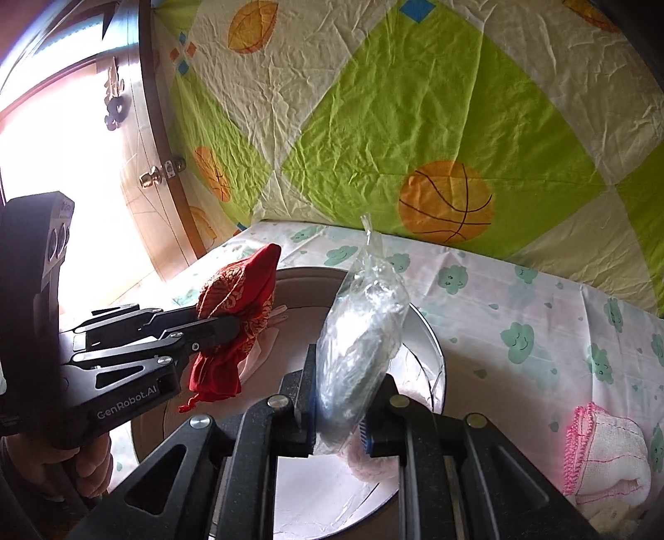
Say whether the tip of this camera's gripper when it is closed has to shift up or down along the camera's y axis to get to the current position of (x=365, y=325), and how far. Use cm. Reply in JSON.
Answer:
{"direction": "up", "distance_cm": 2.4}

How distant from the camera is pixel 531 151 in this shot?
0.207 meters

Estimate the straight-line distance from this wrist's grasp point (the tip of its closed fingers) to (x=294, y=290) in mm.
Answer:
175

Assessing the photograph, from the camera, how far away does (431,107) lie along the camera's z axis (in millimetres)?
245

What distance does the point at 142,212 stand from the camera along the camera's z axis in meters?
0.860

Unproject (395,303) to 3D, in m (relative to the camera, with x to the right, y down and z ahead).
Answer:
(0.019, 0.006, 0.080)

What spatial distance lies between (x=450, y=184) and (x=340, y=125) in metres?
0.182

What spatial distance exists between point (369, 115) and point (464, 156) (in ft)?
0.461

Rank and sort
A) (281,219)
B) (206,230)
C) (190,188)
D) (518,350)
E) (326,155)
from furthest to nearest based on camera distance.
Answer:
(206,230)
(190,188)
(281,219)
(326,155)
(518,350)

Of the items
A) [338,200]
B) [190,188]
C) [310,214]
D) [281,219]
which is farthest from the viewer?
[190,188]

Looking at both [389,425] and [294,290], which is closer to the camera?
[389,425]

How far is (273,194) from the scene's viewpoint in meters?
0.502

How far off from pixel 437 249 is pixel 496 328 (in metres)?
0.173

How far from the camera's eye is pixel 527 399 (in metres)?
0.172

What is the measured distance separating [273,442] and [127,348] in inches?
3.63

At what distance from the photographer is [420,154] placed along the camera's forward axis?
11.70 inches

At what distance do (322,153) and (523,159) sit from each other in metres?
0.304

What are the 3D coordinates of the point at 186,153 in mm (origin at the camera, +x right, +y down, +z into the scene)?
(-423, -377, 564)

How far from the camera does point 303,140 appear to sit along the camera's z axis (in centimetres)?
37.7

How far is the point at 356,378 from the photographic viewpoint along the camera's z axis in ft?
0.239

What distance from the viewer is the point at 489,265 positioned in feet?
1.100

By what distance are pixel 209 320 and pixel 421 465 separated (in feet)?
0.455

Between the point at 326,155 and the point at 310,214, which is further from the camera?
the point at 310,214

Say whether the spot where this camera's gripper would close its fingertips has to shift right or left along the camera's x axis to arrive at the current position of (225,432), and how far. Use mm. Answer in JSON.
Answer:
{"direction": "left", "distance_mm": 35}

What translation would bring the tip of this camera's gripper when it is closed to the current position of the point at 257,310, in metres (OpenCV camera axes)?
(-0.052, -0.020, 0.034)

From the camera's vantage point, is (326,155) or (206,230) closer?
(326,155)

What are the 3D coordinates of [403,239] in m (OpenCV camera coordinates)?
(0.116, -0.080, 0.418)
